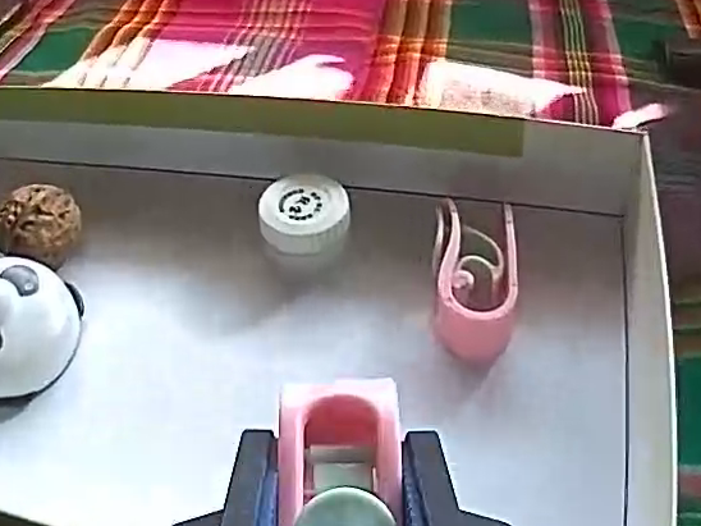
- How wide is the white round cap located at 303,211 from the gripper's point of view (mm)?
- Approximately 26 mm.
- How far do you reckon the pink clip located at 473,274 is from the white round cap located at 303,211 (mm)?
- Approximately 52 mm.
